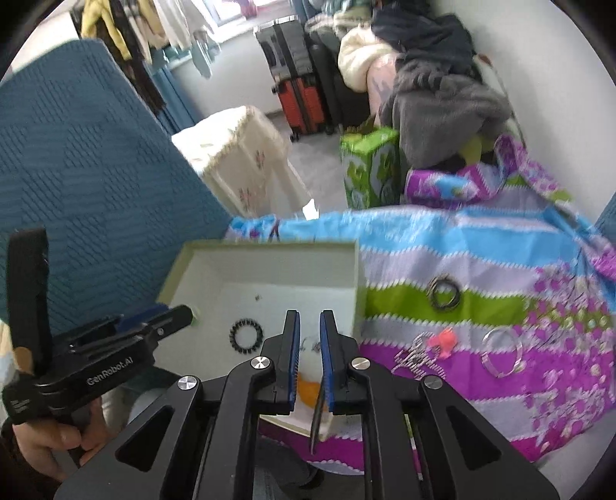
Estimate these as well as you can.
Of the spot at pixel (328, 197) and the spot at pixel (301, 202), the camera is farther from the spot at pixel (328, 197).
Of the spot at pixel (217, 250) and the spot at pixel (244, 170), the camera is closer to the spot at pixel (217, 250).
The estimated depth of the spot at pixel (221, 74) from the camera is 152.5 centimetres.
